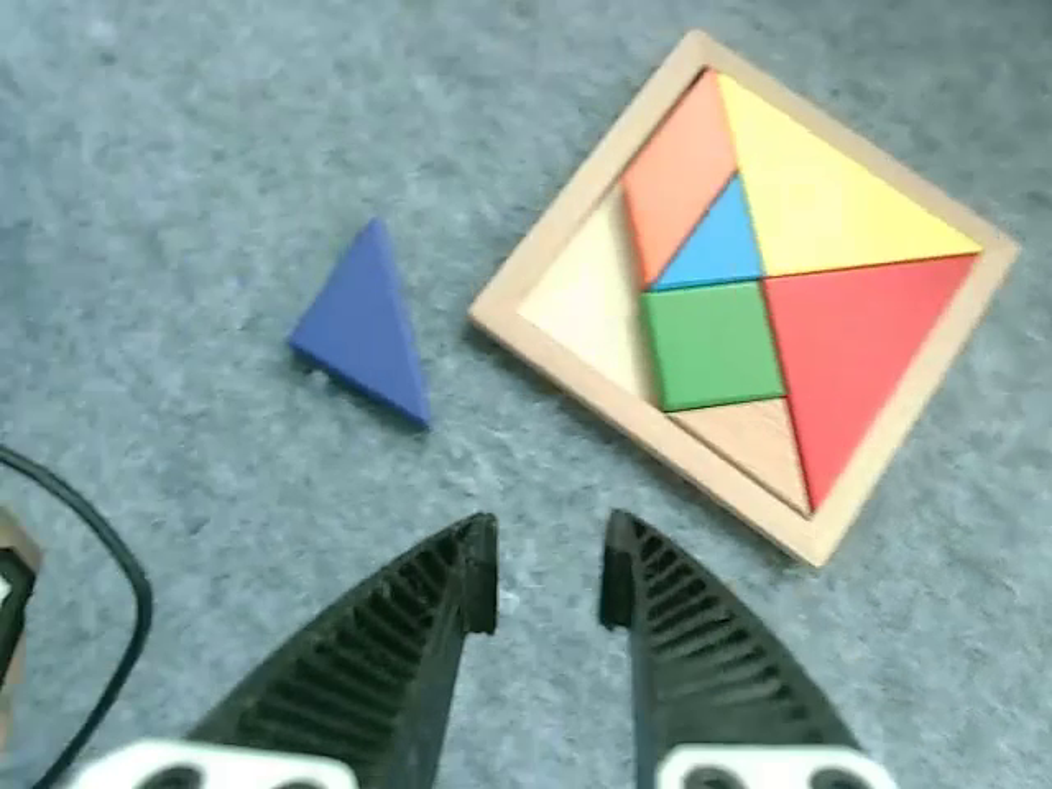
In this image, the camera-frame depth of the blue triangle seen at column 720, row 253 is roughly 9 inches.
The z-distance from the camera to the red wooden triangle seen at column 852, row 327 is 9 inches.
